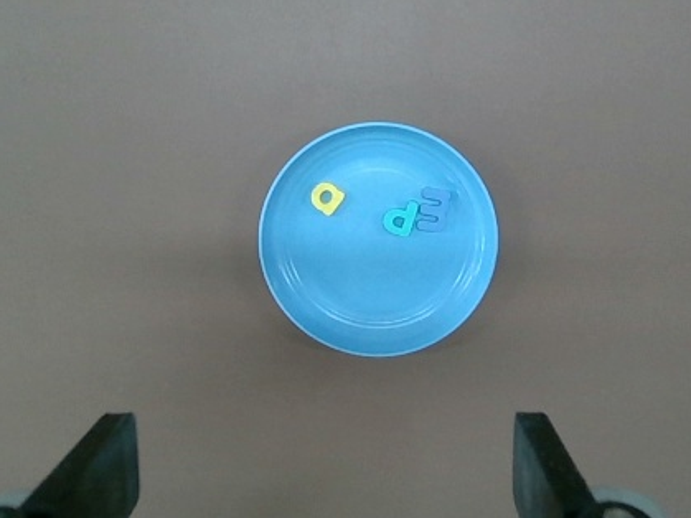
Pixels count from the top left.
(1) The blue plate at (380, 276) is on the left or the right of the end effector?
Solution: right
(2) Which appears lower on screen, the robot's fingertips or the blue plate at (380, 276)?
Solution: the robot's fingertips
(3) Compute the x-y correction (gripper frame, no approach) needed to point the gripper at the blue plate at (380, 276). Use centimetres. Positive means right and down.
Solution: (2.0, 5.0)
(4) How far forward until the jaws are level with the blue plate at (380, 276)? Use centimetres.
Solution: 38.5
